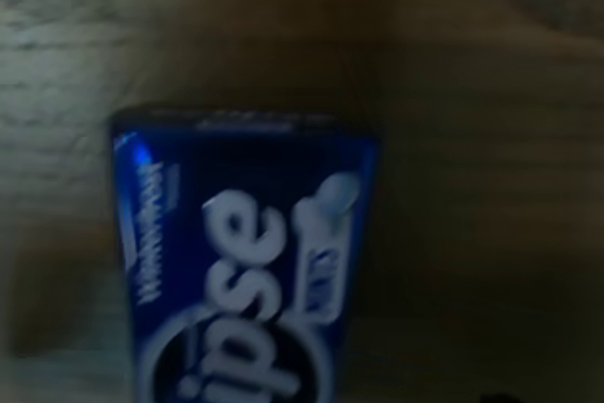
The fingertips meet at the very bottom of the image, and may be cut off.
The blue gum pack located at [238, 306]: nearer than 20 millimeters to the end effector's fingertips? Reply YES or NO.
NO
